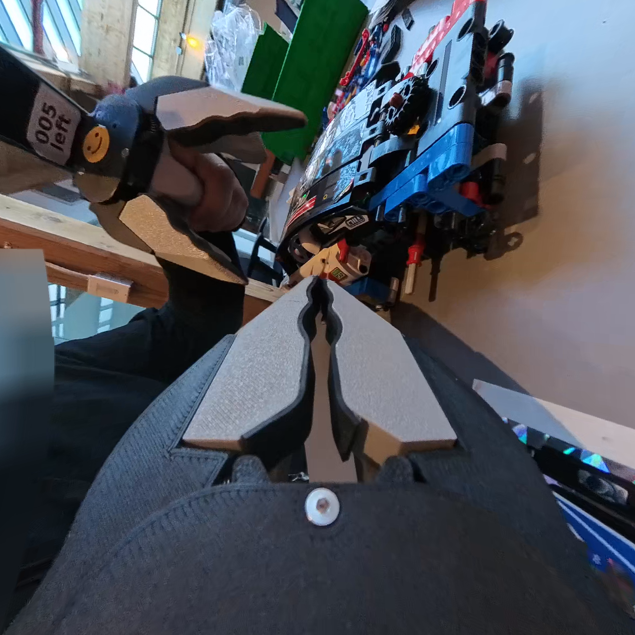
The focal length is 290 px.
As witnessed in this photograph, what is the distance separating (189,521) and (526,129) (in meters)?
0.180

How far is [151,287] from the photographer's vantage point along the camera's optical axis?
1.021 metres

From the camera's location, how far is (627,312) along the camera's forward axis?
0.078 m

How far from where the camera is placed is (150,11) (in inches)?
183.93

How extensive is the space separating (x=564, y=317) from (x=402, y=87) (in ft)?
0.363

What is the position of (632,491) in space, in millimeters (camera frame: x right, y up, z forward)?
(75, -41, 69)

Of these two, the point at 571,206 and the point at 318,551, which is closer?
the point at 318,551

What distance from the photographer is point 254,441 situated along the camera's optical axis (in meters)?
0.066

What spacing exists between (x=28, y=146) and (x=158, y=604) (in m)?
0.248

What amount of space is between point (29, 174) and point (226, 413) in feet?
17.942

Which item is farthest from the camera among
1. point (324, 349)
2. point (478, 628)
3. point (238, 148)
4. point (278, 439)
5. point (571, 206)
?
point (324, 349)

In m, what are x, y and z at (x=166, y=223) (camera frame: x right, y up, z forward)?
(-0.093, 0.058, 0.177)

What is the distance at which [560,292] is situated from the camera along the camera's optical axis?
0.094m

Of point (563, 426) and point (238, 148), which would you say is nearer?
point (563, 426)

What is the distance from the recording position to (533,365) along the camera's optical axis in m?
0.096

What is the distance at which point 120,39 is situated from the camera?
3.897m

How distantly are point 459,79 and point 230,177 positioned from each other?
179 millimetres

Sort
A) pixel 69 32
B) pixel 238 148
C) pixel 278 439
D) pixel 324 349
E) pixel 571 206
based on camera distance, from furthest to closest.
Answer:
1. pixel 69 32
2. pixel 324 349
3. pixel 238 148
4. pixel 571 206
5. pixel 278 439

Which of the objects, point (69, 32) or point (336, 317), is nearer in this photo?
point (336, 317)

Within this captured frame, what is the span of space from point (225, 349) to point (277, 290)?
1044mm

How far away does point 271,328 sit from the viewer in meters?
0.100

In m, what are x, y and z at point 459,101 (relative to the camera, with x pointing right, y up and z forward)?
(0.048, 0.074, 0.095)

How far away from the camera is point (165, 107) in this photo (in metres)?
0.181
